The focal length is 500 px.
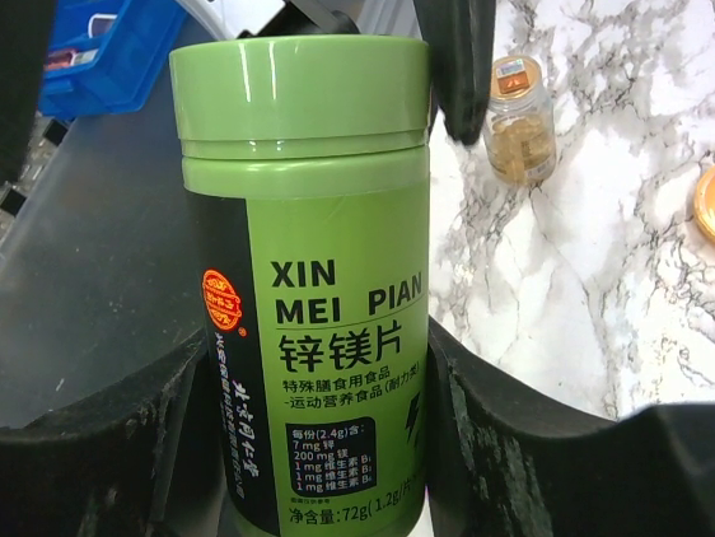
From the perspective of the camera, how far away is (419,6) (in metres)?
0.111

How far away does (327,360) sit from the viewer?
8.9 cm

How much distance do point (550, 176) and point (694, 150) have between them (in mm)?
98

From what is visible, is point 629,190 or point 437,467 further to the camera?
point 629,190

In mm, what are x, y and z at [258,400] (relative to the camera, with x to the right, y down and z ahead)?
(-18, 25, 93)

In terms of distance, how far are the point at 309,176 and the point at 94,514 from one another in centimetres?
5.4

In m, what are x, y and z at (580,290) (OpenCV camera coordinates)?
(0.153, 0.015, 0.345)

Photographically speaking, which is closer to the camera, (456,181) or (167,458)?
(167,458)

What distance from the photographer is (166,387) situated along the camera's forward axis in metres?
0.090

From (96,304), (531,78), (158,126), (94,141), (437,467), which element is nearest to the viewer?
(437,467)

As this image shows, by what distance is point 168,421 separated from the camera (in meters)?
0.087

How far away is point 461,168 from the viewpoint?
426mm

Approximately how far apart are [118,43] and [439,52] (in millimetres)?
642

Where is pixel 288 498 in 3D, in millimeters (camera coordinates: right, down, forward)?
(-14, 46, 99)

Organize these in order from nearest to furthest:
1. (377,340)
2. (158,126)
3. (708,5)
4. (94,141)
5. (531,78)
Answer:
(377,340), (531,78), (708,5), (158,126), (94,141)

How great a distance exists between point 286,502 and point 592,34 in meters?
0.476

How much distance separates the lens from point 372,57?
76 mm

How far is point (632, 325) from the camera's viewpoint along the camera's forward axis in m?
0.324

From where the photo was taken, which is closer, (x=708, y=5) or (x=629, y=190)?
(x=629, y=190)

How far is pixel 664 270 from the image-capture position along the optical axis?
331mm

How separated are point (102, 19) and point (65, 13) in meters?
0.099

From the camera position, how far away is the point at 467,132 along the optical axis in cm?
9.4

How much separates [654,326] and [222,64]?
32.9cm
